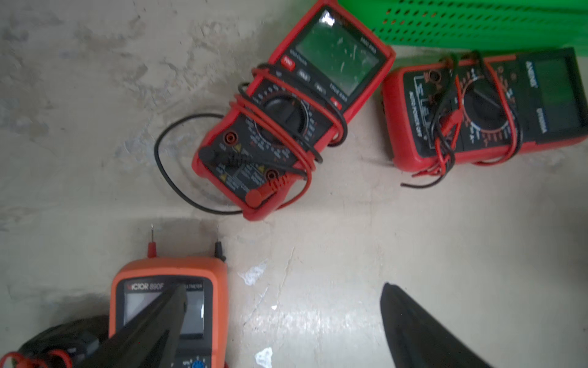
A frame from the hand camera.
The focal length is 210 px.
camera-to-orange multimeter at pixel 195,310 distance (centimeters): 14.6
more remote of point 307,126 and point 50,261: point 50,261
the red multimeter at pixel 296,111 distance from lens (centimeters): 15.1
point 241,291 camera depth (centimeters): 18.7
